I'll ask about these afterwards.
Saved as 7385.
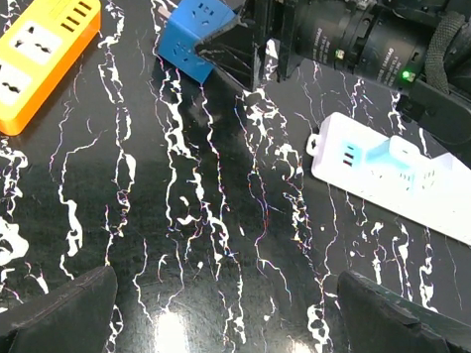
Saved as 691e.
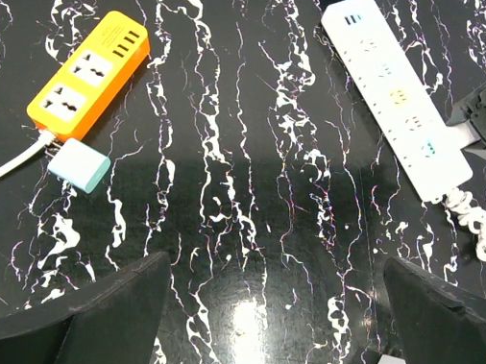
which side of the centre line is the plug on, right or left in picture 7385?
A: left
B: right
A
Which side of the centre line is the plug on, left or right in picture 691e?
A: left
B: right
A
